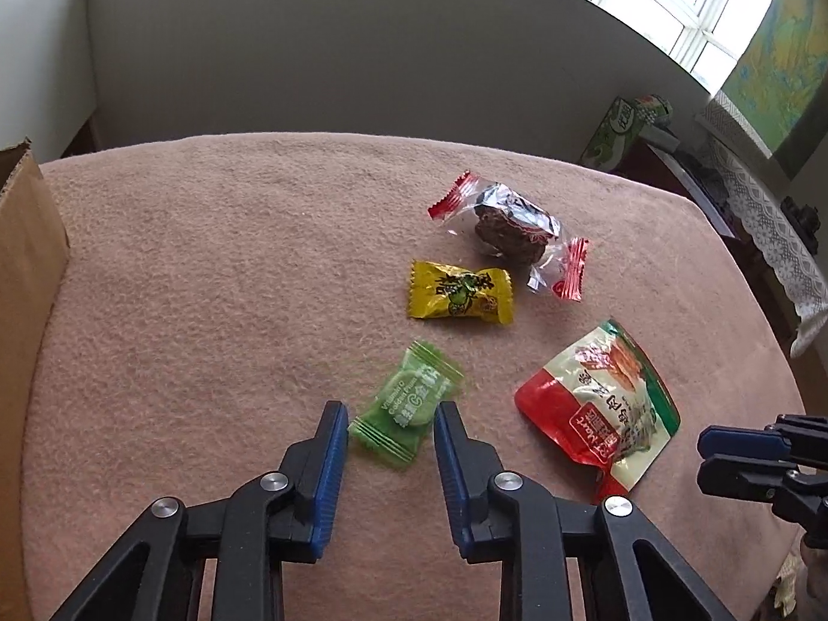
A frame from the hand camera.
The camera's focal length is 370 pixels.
which direction does the pink cloth at column 236, row 282 need to be dragged to reach the yellow candy, right or left? -> Right
Moving the pink cloth at column 236, row 282 horizontally to reach the green candy wrapper: right or left? -> Right
In the photo, compared with the green candy wrapper, is the yellow candy down or up? -> Up
To land on the pink cloth at column 236, row 282, should the green candy wrapper move up or down on screen? -> Up
